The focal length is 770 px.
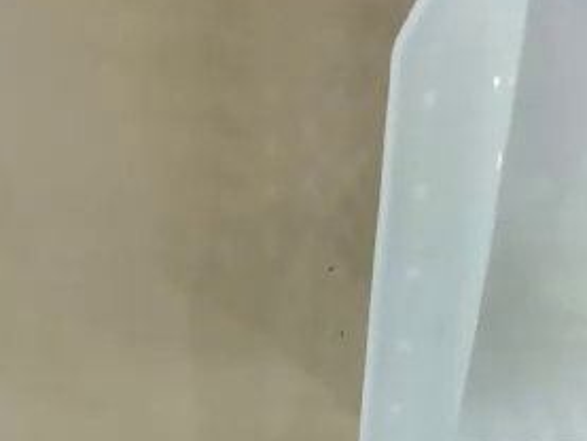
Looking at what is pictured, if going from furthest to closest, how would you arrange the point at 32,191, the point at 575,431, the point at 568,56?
the point at 575,431, the point at 32,191, the point at 568,56

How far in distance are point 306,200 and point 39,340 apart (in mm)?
79

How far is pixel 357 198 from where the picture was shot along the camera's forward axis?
16.4 centimetres

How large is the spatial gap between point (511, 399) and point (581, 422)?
0.074 feet

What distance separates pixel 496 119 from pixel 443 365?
0.102 ft

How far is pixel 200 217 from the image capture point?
0.552ft

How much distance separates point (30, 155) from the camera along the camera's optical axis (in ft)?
0.537

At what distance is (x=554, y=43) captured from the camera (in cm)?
14.5

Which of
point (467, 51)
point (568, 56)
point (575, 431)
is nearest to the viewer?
point (467, 51)

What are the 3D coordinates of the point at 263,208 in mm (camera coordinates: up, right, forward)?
(3, -6, 167)

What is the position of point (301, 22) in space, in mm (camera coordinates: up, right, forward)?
(39, 1, 147)

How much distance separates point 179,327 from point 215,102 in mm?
58

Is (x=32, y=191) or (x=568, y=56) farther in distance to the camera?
(x=32, y=191)

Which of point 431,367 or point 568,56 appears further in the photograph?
point 568,56

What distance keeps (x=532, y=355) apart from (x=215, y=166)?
0.089 m

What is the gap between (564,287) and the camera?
0.560ft

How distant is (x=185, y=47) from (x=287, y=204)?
0.040 metres

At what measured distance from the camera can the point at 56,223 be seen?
0.171m

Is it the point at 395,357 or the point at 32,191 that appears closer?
the point at 395,357

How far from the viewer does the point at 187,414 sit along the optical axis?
196 millimetres

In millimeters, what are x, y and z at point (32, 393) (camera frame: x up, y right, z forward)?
(-45, -71, 196)

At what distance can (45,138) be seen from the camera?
16.1 centimetres

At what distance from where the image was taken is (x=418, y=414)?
93mm
